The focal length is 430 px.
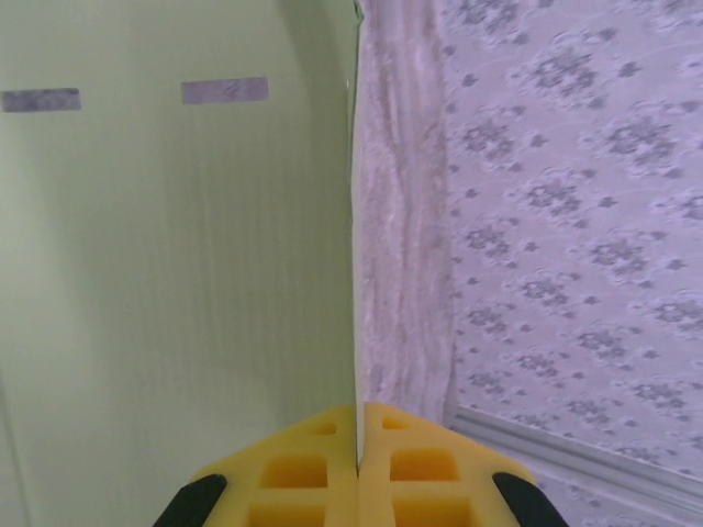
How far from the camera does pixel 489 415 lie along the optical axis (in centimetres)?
63.6

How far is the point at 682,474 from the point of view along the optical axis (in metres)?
0.52

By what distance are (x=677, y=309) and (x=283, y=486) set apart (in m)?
0.48

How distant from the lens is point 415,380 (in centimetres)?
44.3

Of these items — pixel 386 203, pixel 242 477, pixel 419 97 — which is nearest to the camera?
pixel 242 477

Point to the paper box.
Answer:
(165, 275)

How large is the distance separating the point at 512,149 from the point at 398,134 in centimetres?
15.3

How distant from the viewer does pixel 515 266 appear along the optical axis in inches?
19.04

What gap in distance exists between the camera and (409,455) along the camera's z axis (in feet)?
0.23

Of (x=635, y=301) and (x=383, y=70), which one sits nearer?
(x=383, y=70)

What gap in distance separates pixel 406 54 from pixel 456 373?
0.45 meters

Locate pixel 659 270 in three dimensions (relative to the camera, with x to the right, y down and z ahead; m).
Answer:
(0.297, 0.006, 0.412)

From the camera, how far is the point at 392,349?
1.245 feet

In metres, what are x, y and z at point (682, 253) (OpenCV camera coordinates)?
(0.306, -0.010, 0.394)

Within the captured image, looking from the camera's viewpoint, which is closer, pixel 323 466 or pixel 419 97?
pixel 323 466

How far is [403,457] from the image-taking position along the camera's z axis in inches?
2.80

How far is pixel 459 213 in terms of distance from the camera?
48.3 cm

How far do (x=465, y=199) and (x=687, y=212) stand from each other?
19.8 cm
